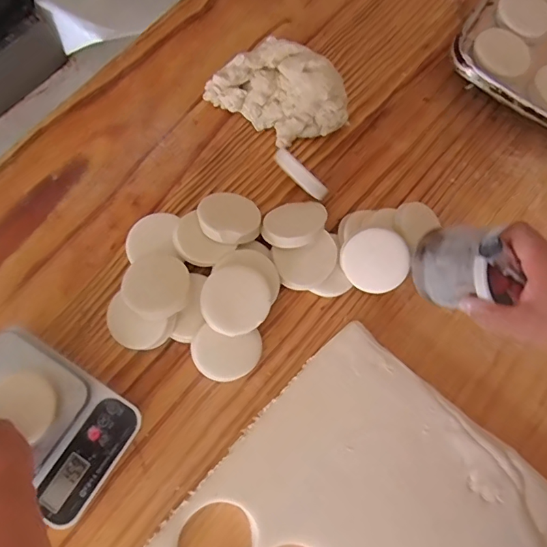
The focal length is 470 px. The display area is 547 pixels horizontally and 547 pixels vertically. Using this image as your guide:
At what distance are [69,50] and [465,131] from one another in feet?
3.696

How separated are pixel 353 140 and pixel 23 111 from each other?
1121 millimetres

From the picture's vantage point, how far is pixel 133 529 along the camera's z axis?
0.478 meters

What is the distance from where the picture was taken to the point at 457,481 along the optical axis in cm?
49.1

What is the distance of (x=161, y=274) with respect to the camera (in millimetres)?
513

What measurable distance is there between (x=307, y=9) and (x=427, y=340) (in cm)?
45.8

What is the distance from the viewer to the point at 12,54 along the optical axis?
1.213 m

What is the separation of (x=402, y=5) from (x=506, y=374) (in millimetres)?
493

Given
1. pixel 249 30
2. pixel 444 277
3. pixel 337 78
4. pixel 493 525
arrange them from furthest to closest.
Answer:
pixel 249 30 → pixel 337 78 → pixel 493 525 → pixel 444 277

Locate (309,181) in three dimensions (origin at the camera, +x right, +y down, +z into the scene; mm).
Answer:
(40, -101, 519)

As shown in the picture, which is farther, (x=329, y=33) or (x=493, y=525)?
(x=329, y=33)

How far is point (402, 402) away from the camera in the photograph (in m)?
0.508

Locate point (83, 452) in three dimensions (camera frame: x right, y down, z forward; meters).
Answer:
(-0.192, 0.181, 0.475)

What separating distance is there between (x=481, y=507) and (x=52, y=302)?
0.507m

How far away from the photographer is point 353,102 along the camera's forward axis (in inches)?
24.02

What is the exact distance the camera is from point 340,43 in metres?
0.631

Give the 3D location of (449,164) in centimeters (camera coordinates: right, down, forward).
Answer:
(22.4, -14.0, 59.9)

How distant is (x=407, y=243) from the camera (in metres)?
0.509

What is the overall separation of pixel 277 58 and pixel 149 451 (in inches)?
18.49

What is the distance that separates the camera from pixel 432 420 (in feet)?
1.653

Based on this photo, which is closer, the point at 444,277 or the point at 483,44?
the point at 444,277

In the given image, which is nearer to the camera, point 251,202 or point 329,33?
point 251,202

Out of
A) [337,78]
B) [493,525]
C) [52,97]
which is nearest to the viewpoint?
[493,525]
